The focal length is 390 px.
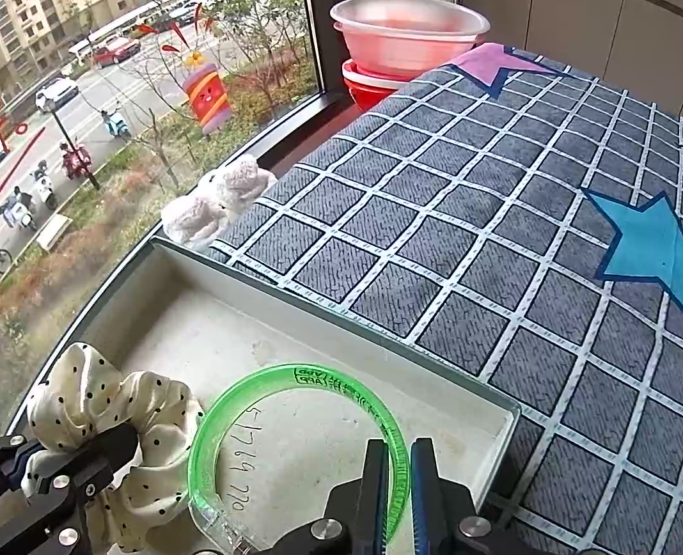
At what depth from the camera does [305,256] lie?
0.761 ft

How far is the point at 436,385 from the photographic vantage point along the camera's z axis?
0.484ft

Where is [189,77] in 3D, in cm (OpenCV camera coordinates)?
(-36.2, -47.9, 79.0)

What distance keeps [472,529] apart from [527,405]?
0.110 meters

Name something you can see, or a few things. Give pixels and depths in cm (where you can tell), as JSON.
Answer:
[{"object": "grey checked bedcover", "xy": [534, 237], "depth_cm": 22.1}, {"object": "scrunchie", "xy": [87, 384], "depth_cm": 13.4}, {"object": "clear green bangle", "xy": [291, 381]}]

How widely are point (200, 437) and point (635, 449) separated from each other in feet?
0.628

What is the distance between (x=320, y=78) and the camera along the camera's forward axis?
116.4 centimetres

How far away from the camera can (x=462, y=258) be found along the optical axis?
0.217 meters

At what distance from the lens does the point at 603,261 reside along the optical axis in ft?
0.667

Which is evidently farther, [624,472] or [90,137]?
[90,137]

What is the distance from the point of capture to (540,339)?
179mm

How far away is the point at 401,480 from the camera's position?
114 mm

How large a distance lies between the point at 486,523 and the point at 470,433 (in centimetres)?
8.4

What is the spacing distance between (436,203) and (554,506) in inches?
7.41

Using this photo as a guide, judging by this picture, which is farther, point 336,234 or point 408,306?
point 336,234

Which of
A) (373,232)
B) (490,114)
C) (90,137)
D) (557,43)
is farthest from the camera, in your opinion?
(557,43)

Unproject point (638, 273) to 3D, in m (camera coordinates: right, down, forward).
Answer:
(0.182, -0.012, 0.195)

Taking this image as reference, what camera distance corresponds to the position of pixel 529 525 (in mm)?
125
